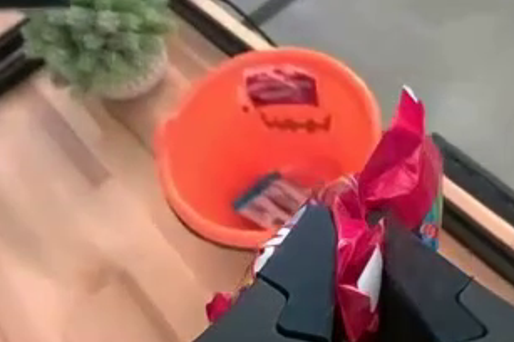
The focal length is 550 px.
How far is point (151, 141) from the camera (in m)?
0.583
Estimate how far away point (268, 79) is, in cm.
45.9
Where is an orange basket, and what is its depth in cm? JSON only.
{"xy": [231, 139], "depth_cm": 48.4}
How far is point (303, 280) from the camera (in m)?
0.074
